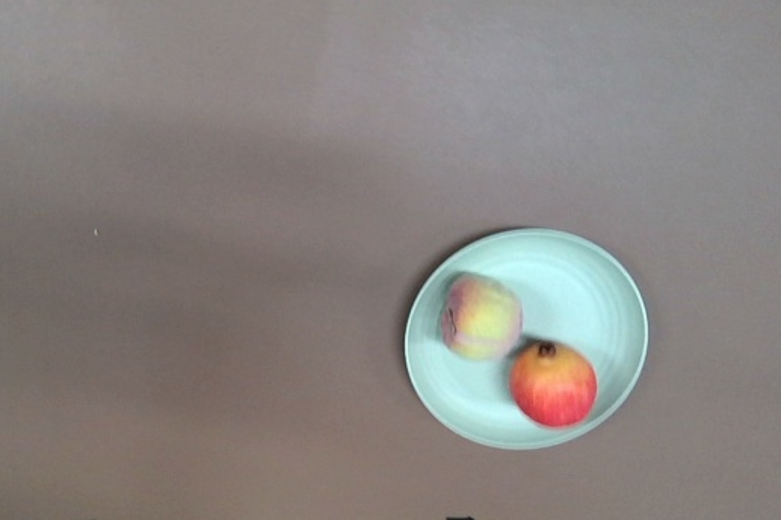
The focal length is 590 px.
Input: Teleop here, how wide is the red fruit located at <552, 380> so I can set the jaws?
Output: 7.6 centimeters.
Input: Teleop here, how wide is the green plate so I can set the jaws?
Output: 23.1 centimeters.
